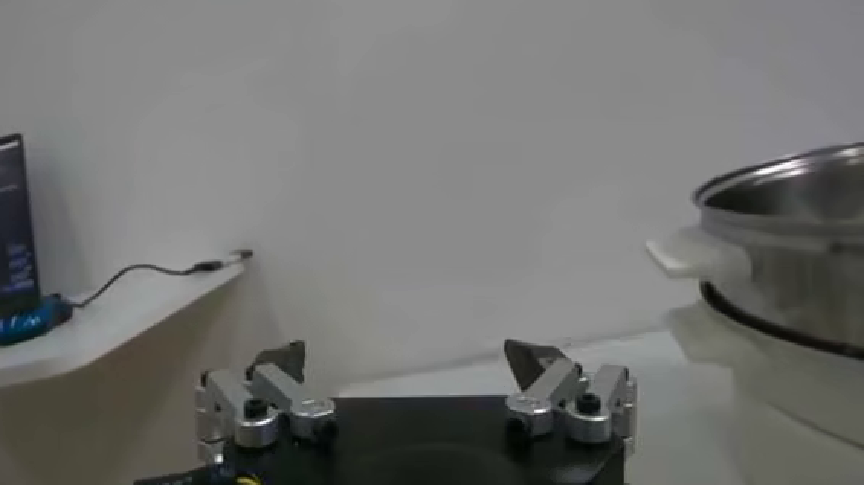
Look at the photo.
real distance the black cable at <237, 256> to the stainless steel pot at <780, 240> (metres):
0.616
